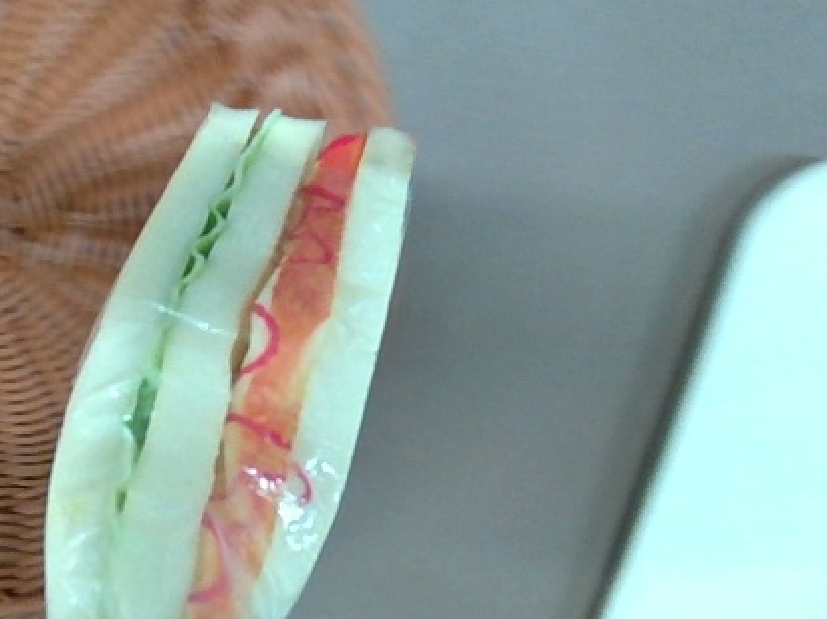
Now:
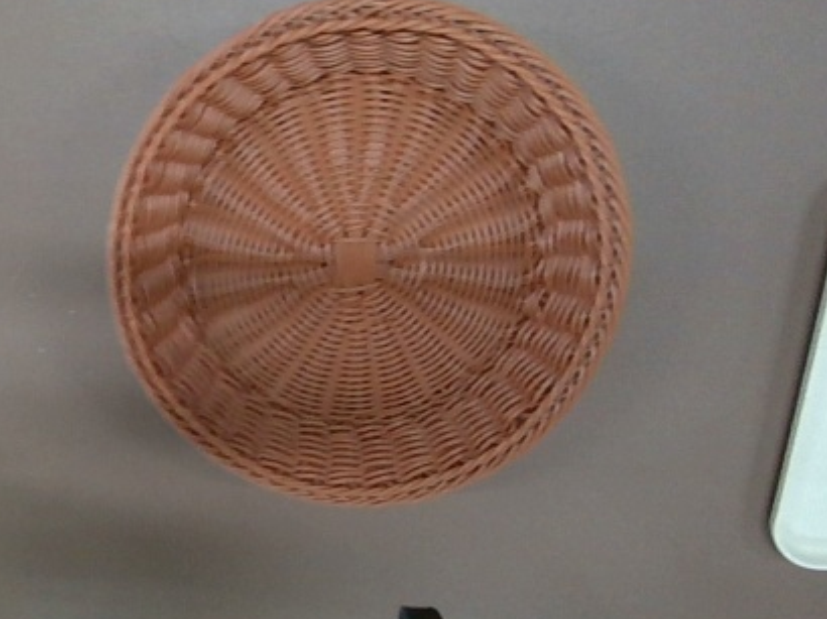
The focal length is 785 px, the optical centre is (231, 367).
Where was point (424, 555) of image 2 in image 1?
out of view
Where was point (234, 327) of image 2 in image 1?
out of view
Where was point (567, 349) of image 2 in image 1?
hidden
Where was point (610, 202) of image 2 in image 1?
hidden
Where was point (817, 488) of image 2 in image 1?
out of view
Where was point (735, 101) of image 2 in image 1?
[601, 19]
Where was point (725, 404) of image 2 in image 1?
[539, 499]
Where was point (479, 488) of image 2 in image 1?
hidden
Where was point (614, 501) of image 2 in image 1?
out of view
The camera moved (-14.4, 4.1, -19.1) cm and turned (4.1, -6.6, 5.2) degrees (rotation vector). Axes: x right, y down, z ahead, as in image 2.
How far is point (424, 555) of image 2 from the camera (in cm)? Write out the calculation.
In image 1: out of view, so can't triangulate
Depth ≈ 55.8 cm
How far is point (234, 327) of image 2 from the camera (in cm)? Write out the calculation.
In image 1: out of view, so can't triangulate
Depth ≈ 50.8 cm
